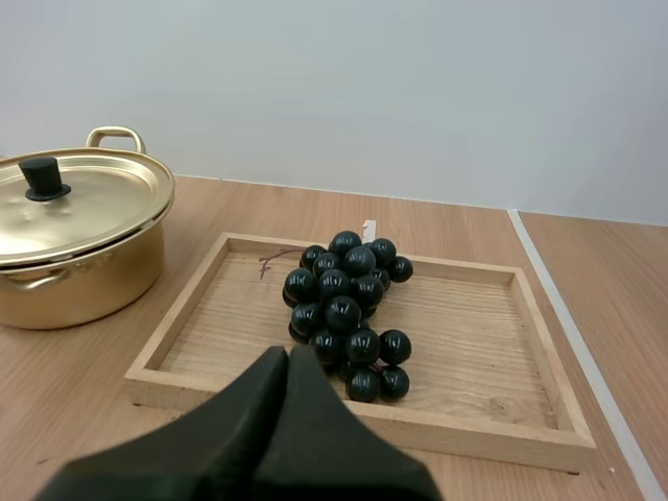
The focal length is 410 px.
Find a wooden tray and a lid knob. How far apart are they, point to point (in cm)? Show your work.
Wooden tray: at (491, 396), depth: about 25.3 cm
Lid knob: at (40, 171), depth: about 27.3 cm
Gap in the image plane: about 33.2 cm
Depth gap = 27.3 - 25.3 = 2.0 cm
Total distance = sqrt(gap in the image plane^2 + depth gap^2) = sqrt(33.2^2 + 2.0^2) = 33.3 cm
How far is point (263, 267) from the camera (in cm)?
34.6
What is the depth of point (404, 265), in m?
0.307
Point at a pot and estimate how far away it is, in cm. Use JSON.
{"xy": [85, 209], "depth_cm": 28.0}
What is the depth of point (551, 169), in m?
0.443
